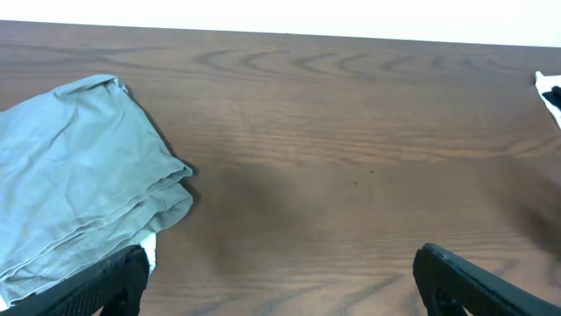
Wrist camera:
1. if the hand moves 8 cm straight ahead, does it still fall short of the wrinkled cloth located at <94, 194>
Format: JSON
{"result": true}
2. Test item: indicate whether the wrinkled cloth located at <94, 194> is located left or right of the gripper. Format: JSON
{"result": "left"}
